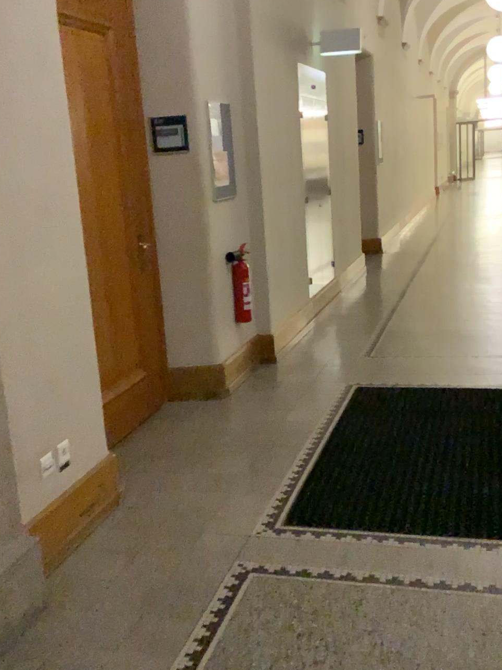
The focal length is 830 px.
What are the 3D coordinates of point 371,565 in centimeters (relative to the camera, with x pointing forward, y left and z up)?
(298, -43, -83)

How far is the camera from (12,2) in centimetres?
296

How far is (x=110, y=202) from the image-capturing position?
4.34 m

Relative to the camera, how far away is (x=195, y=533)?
10.9 feet

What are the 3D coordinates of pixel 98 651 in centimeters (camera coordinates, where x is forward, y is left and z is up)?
(257, 47, -98)

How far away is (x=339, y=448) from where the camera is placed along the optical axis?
4.17 m

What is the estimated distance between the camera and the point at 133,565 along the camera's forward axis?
3115mm

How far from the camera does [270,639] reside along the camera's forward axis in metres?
2.56

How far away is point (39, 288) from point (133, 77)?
6.75 feet

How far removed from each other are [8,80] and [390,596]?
7.32ft

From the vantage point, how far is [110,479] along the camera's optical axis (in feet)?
12.1

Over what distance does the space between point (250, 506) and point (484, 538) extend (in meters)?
0.98

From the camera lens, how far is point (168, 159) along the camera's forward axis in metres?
4.94

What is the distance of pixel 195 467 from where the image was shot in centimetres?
406

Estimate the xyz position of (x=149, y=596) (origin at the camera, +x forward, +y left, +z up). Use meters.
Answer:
(2.88, 0.35, -0.91)
